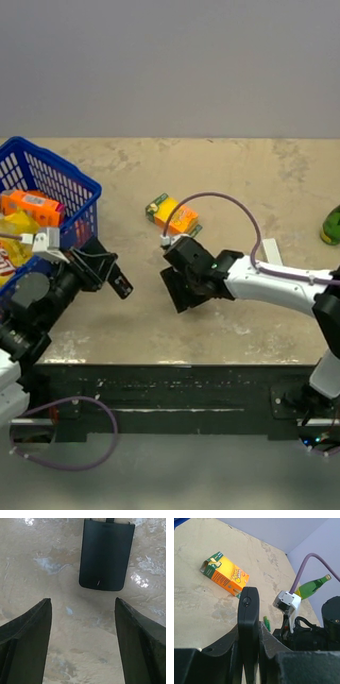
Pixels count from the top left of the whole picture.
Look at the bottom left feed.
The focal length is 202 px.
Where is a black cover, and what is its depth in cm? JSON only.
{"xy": [106, 554], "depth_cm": 15.8}
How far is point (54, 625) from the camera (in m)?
0.195
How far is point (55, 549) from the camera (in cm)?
16.4
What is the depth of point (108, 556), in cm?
15.8
